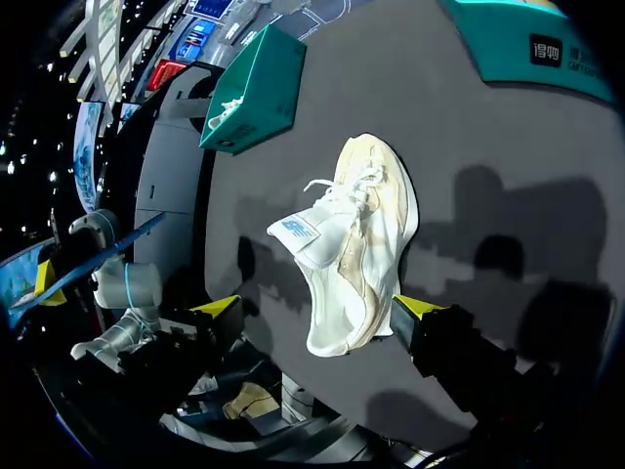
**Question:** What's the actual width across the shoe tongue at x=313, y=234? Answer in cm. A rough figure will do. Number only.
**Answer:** 5

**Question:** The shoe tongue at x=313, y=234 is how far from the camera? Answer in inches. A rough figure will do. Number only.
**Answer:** 7

